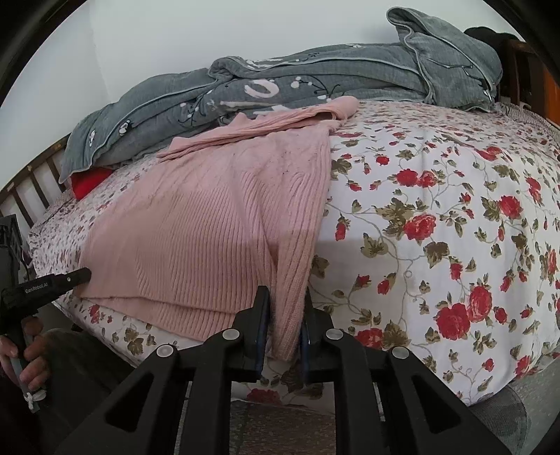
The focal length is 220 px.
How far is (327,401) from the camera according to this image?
0.265ft

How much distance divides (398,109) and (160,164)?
504 millimetres

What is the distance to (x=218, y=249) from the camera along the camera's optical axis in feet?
0.44

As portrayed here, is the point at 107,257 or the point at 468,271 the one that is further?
the point at 107,257

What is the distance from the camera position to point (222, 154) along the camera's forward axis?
0.799 ft

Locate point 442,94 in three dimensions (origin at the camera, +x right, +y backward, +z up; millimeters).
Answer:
(413, -349, 376)

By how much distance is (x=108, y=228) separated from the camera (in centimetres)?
21.2

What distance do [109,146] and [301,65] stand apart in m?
0.74

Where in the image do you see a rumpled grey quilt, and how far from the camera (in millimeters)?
(280,80), 473 millimeters

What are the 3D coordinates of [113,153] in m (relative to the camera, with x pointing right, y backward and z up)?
(-0.683, -0.610, 0.342)

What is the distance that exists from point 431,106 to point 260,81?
45.7 centimetres

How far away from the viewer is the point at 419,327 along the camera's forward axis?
9.4cm

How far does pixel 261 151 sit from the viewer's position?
20.5 cm

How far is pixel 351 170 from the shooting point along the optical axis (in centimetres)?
15.1

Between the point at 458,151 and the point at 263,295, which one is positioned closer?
the point at 263,295

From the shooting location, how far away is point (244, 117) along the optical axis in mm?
466

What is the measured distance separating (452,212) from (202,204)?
0.18 metres

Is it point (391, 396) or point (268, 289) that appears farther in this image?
point (268, 289)
